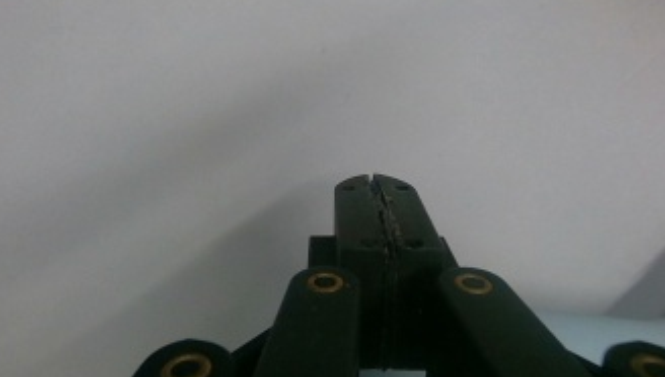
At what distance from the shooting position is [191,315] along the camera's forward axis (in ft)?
0.401

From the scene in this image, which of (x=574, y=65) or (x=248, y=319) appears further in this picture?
(x=574, y=65)

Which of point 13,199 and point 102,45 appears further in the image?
point 102,45

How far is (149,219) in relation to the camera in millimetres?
131

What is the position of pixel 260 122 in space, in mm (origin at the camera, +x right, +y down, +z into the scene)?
(-24, -22, 145)

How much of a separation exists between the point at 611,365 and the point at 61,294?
0.426 ft

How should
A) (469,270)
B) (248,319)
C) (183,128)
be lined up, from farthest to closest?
(183,128) > (248,319) > (469,270)

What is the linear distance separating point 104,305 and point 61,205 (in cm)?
3.4

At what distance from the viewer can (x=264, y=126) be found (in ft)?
0.473

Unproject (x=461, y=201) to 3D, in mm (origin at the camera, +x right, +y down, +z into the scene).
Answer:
(40, 4, 137)

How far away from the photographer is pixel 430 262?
7.9 centimetres

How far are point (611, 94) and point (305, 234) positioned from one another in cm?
11.8

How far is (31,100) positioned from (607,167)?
191 millimetres

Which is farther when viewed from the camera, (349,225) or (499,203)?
(499,203)

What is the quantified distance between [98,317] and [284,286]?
0.170ft

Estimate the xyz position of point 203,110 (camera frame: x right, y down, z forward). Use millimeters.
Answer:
(-43, -26, 146)

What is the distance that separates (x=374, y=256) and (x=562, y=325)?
0.058 m

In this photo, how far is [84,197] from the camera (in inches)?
5.23

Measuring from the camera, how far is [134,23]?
15.8cm

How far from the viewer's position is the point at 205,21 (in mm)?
159

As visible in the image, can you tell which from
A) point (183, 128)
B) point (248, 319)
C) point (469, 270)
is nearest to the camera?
point (469, 270)

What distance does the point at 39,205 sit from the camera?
0.432ft

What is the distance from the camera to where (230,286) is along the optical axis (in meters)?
0.125
